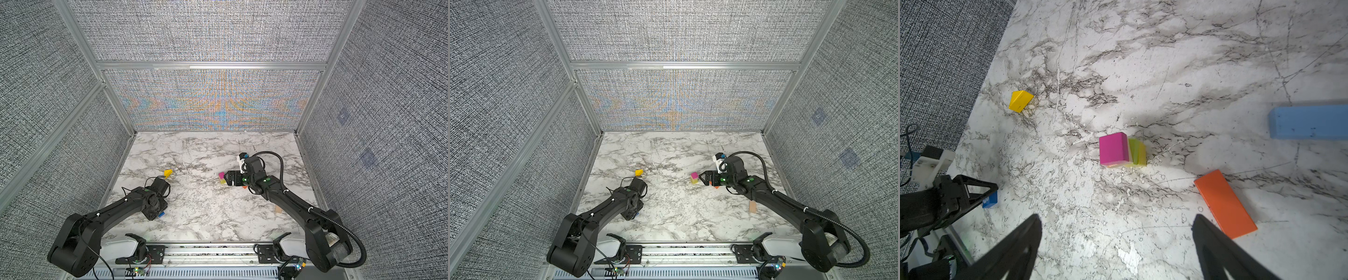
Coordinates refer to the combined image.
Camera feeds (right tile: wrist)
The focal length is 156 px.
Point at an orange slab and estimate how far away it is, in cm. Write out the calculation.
Position in the image: (1224, 203)
Endpoints: (1212, 213), (1237, 197)
Span in pixels = sqrt((1237 - 1212)**2 + (213 - 197)**2) = 30 px
Physical span ~ 3.0 cm
Distance from the camera = focal length * physical span / span in pixels = 156 * 3.0 / 30 = 15.6 cm
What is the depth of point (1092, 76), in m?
0.31
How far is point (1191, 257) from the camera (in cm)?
17.7
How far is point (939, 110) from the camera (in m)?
0.52
